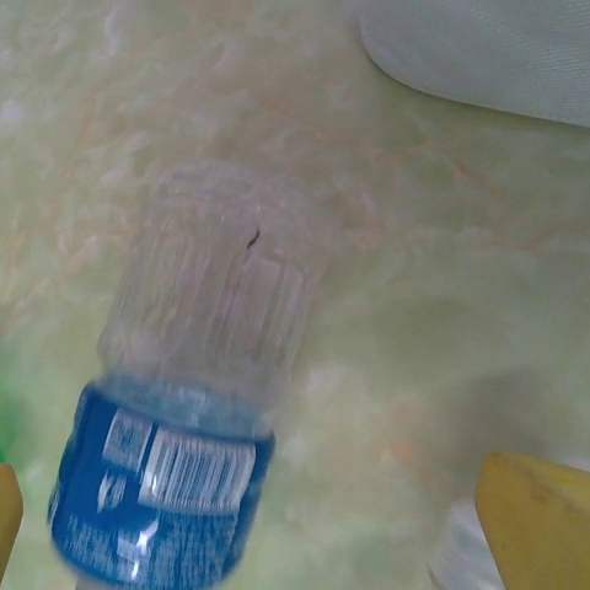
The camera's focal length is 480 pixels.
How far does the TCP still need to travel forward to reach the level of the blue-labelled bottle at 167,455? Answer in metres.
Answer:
About 0.027 metres, forward only.
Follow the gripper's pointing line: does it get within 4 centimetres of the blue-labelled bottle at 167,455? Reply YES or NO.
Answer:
YES
